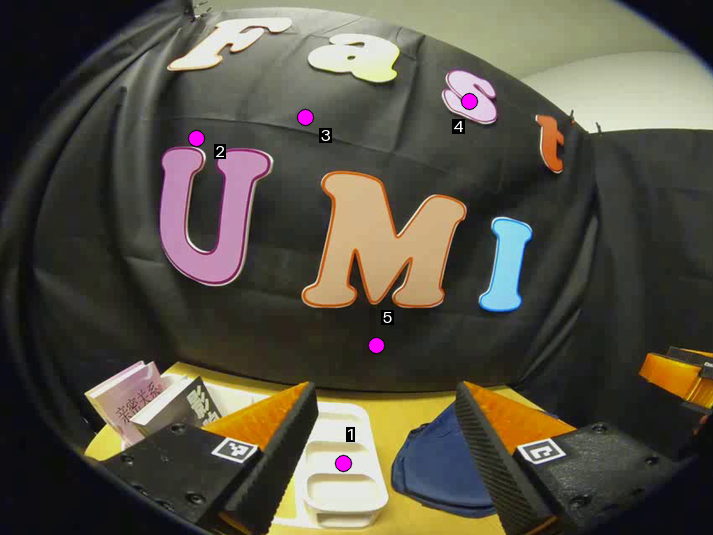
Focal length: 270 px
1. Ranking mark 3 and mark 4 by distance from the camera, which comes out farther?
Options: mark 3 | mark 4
mark 4
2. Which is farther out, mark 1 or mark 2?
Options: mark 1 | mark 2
mark 2
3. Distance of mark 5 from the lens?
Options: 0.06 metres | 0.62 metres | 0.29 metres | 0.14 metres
0.62 metres
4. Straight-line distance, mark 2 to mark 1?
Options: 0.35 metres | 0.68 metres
0.68 metres
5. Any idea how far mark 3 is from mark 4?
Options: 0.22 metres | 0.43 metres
0.43 metres
